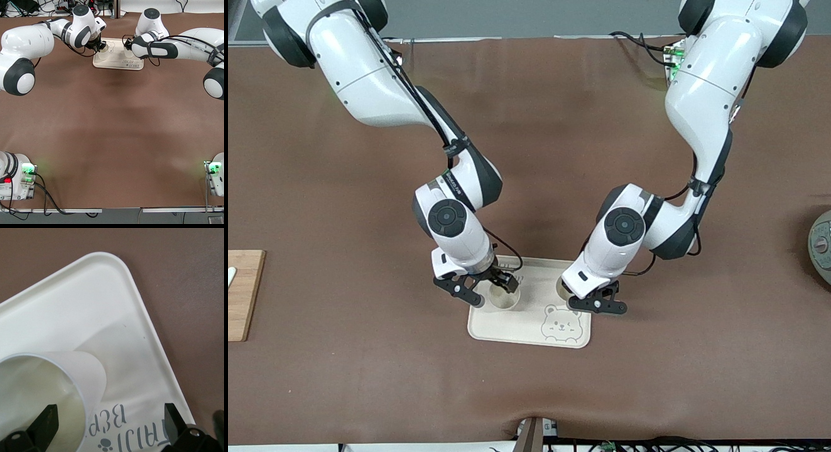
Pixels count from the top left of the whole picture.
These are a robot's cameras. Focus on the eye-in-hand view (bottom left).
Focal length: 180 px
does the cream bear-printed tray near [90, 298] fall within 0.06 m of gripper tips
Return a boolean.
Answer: False
